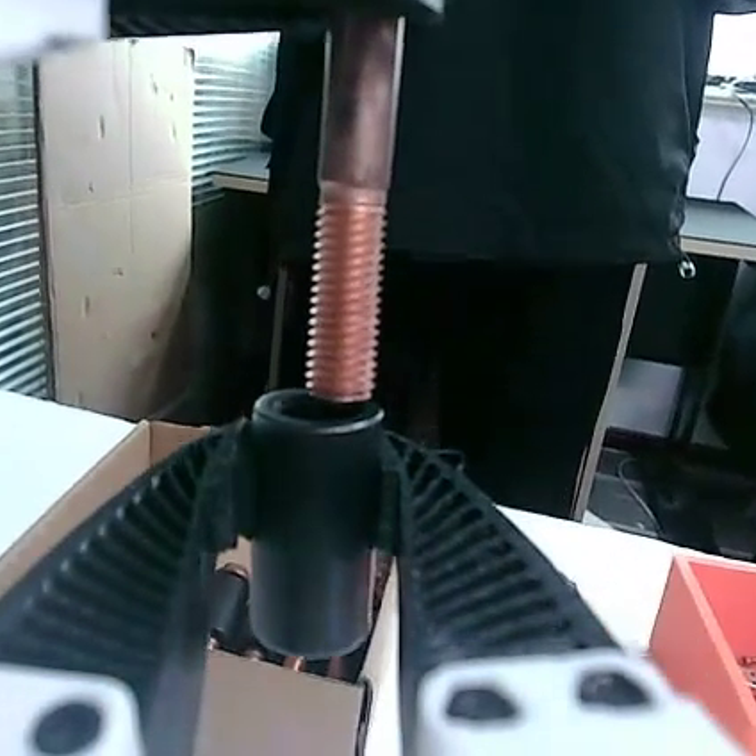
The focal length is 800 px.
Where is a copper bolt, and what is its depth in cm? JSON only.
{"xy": [362, 82], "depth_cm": 12.2}
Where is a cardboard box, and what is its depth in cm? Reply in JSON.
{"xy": [262, 710], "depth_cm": 27.3}
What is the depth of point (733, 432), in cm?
165.8
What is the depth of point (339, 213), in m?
0.122
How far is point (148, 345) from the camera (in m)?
1.411
